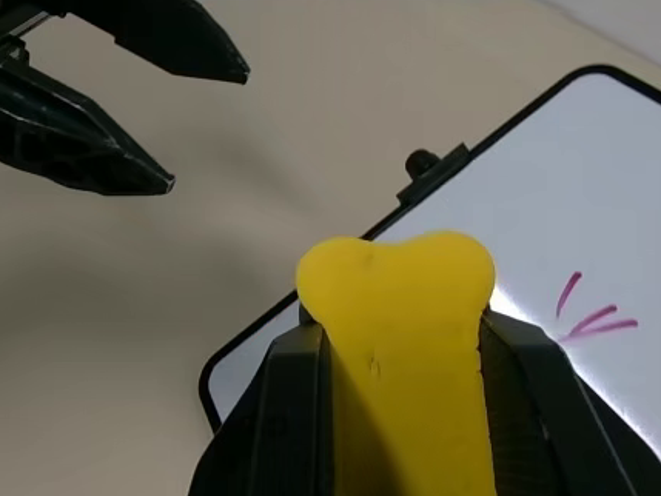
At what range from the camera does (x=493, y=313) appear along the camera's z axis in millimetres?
101

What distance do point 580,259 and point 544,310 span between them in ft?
0.07

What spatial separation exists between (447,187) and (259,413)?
0.571 feet

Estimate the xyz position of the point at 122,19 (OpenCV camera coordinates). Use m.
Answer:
(-0.069, -0.076, 0.208)

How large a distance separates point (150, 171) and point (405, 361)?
9.1 cm

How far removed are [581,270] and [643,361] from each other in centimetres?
3.5

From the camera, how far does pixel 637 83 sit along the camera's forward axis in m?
0.22

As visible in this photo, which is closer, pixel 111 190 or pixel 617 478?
pixel 617 478

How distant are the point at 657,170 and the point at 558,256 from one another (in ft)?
0.14

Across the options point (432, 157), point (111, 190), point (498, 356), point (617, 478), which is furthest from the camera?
point (432, 157)

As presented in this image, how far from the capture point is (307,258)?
0.352 ft

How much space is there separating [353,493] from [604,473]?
3.7 cm

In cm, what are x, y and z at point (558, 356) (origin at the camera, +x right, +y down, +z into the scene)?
(3.0, 1.4, 7.9)

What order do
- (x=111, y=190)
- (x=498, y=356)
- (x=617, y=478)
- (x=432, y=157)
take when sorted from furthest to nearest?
(x=432, y=157)
(x=111, y=190)
(x=498, y=356)
(x=617, y=478)

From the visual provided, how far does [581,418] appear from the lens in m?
0.07

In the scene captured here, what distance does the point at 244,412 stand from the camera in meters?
0.07

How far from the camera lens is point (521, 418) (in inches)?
2.84

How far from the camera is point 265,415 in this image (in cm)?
7.1

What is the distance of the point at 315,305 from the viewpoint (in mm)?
101

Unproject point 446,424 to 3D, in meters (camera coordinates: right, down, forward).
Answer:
(0.017, 0.026, 0.089)

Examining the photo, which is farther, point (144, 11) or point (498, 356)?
point (144, 11)

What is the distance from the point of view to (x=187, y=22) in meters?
0.20
